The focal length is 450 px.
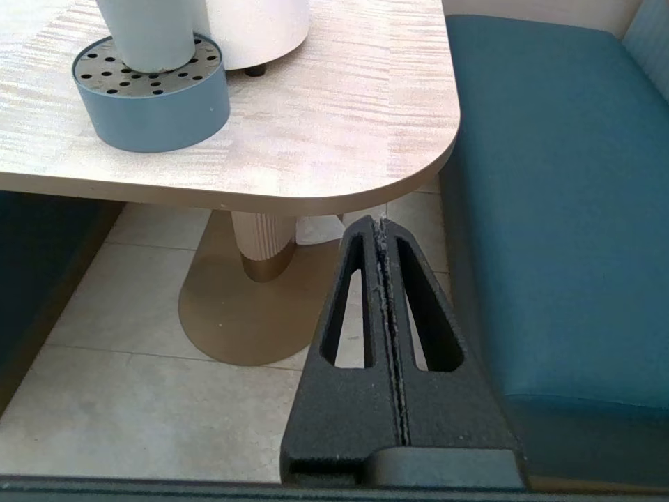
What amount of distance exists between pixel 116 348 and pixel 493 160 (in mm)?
961

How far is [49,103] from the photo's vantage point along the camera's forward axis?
41.7 centimetres

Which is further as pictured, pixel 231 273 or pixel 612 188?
pixel 231 273

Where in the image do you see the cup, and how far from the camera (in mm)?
[148,31], 343 mm

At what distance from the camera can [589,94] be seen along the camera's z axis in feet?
3.481

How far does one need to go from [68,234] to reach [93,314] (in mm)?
210

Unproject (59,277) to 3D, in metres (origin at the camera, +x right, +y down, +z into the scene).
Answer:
(-0.673, 0.066, 1.090)

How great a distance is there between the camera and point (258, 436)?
97.2cm

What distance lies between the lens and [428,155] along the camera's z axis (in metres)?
0.382

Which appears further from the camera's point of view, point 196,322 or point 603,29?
point 603,29

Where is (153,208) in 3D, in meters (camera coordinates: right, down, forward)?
(-0.562, -0.131, 1.390)

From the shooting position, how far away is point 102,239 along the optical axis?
127.3cm

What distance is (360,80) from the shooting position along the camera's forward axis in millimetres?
462

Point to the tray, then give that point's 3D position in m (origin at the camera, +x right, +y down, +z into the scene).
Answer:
(152, 97), at (-0.139, -0.117, 0.341)

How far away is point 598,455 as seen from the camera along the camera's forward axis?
69.4cm

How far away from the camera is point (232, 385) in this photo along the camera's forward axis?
3.418 ft

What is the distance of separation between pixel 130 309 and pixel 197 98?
3.075 ft

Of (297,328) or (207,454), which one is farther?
(297,328)

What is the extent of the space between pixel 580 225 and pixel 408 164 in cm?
54.2
